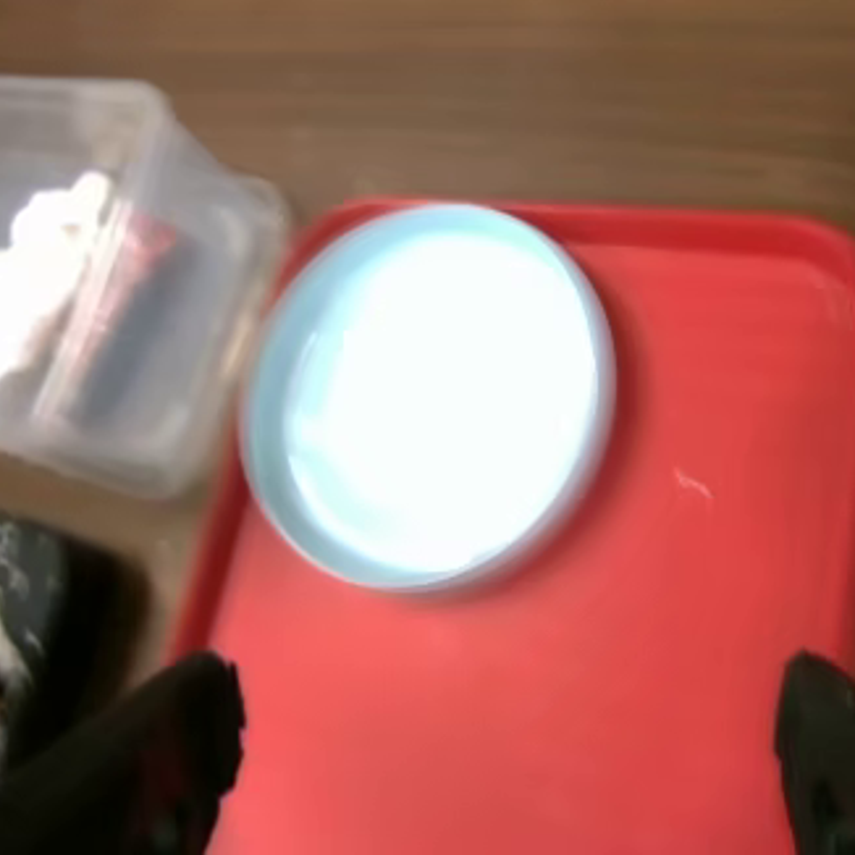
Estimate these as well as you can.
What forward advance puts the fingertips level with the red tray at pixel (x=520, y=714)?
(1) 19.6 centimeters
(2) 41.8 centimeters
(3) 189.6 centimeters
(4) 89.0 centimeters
1

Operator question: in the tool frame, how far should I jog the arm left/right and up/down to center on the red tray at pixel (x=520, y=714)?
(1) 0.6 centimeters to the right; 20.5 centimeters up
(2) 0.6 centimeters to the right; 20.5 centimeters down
2

